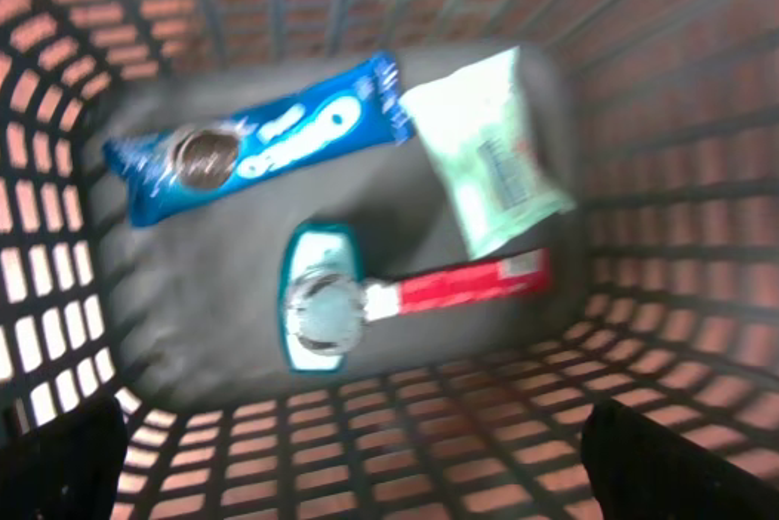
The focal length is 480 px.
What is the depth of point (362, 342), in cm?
35.6
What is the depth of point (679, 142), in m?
0.283
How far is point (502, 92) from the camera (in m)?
0.345
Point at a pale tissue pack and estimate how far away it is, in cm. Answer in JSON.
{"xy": [464, 107], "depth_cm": 34.0}
